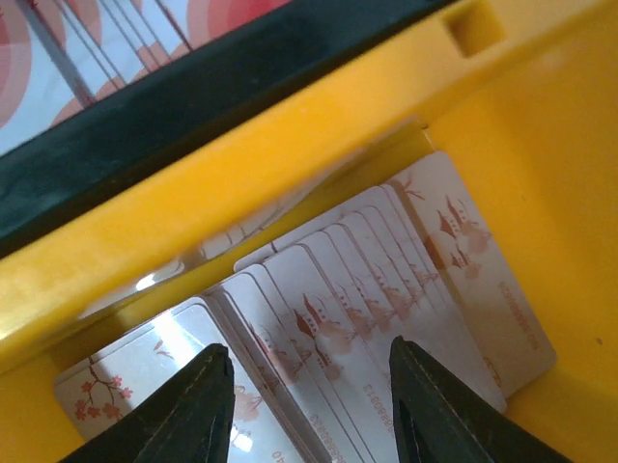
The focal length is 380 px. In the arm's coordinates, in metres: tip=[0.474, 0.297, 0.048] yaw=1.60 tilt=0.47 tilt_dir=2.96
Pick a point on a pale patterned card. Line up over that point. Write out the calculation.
Pale patterned card: pixel (458, 240)
Going straight down, the gripper lands at: (306, 342)
Gap right in the picture ≈ 0.049 m
Gap up in the picture ≈ 0.030 m
Picture right, in the arm's axes = (cos(yaw), sin(yaw)) = (cos(1.60), sin(1.60)) = (-0.029, 1.000)
Picture up, in the arm's axes = (-sin(yaw), cos(yaw)) = (-1.000, -0.029)
Move = gap right × picture right + gap up × picture up = 0.049 × (-0.029, 1.000) + 0.030 × (-1.000, -0.029) = (-0.031, 0.048) m
Target = tip + move = (0.474, 0.297) + (-0.031, 0.048) = (0.443, 0.345) m
Length of the move = √((-0.031)² + 0.048²) = 0.057 m
Lined up before the move (within 0.02 m)? 0.057 ≥ 0.02, so no
